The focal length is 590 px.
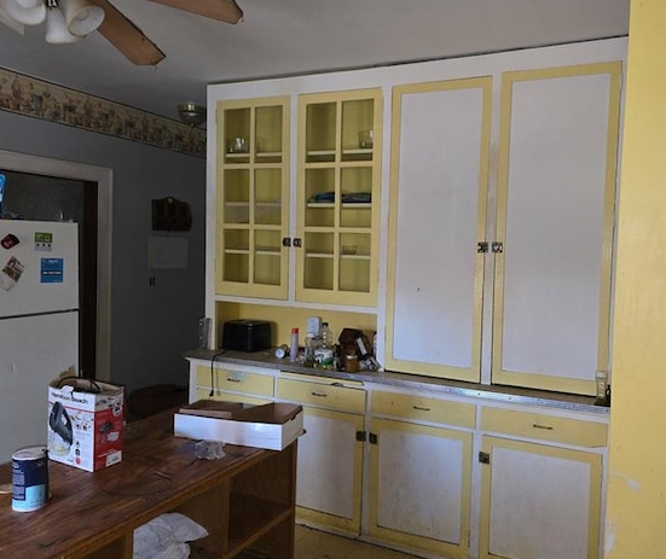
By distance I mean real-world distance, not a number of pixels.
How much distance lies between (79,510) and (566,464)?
2.00 meters

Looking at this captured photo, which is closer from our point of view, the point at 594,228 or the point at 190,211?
the point at 594,228

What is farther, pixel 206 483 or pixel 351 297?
pixel 351 297

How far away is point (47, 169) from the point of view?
139 inches

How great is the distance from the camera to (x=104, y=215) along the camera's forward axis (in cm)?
396

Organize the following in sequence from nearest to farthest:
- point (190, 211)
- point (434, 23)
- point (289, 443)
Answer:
point (289, 443), point (434, 23), point (190, 211)

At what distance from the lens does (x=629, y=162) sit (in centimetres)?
102

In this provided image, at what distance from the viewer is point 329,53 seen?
281 centimetres

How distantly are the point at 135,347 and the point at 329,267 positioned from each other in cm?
185

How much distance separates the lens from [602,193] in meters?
2.52

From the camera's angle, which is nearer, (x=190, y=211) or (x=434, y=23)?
(x=434, y=23)

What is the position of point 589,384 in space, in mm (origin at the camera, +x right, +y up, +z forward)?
(1120, -460, 2571)

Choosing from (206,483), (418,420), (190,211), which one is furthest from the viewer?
(190,211)

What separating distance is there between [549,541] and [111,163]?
342 cm

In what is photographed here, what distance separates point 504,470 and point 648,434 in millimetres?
1797

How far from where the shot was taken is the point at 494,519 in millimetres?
2710

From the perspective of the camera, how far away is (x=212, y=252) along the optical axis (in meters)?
3.43

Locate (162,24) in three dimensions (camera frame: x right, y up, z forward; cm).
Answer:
(-72, 108, 249)

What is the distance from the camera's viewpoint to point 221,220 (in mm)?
3418

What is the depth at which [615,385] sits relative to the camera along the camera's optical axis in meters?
1.03

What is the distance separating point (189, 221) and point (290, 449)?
2940mm

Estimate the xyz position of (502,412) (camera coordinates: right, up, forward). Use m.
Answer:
(0.77, -0.60, 2.67)

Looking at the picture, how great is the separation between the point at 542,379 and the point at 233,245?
6.02ft
